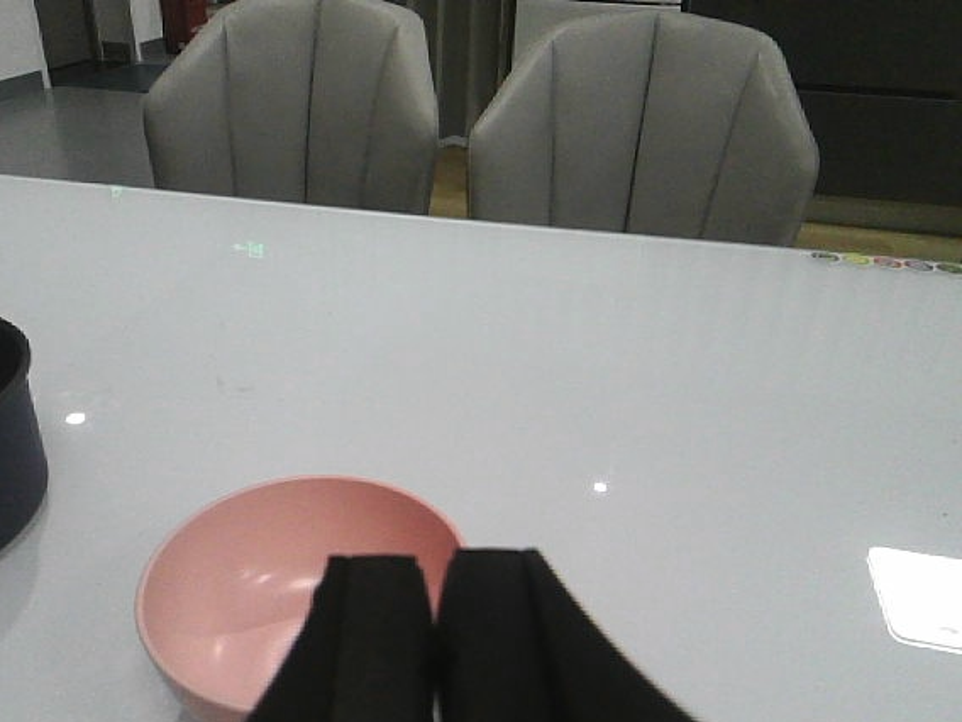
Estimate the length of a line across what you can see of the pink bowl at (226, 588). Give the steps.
Actual size ≈ 13.1 cm
Edges: (153, 657), (416, 498)
Size in the image = sqrt((416 - 153)^2 + (657 - 498)^2) = 307 px
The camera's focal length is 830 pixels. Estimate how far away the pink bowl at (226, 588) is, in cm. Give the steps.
Distance = focal length * actual size / size in the image = 830 * 13.1 / 307 = 35.4 cm
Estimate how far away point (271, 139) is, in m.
1.243
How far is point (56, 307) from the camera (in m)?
0.716
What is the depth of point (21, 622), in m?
0.393
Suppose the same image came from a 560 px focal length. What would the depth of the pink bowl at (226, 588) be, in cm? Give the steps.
Distance = focal length * actual size / size in the image = 560 * 13.1 / 307 = 23.9 cm
